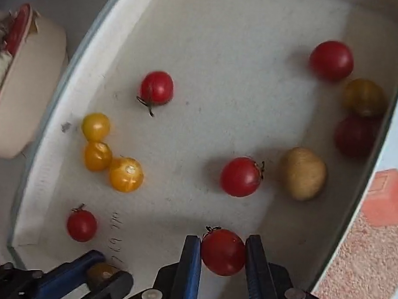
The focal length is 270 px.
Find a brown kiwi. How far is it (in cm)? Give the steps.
Location: (302, 172)
Edges: (283, 155), (319, 192)
Apparent size = sqrt((319 - 283)**2 + (192 - 155)**2) = 52 px
Real size ~ 2.3 cm
Distance = focal length * real size / apparent size = 270 * 2.3 / 52 = 11.9 cm
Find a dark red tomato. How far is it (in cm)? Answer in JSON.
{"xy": [356, 135], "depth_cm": 11.6}
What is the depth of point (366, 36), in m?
0.13
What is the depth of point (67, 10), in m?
1.25
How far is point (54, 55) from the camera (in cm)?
95.3
